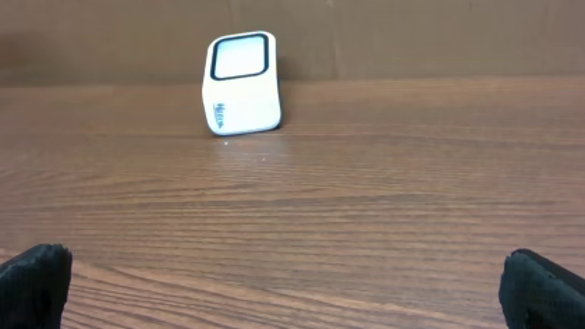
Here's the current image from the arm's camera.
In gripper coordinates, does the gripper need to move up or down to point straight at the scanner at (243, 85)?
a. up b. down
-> b
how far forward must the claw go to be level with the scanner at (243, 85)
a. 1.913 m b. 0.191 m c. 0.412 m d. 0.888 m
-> c
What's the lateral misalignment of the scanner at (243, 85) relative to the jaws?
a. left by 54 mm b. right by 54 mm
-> a
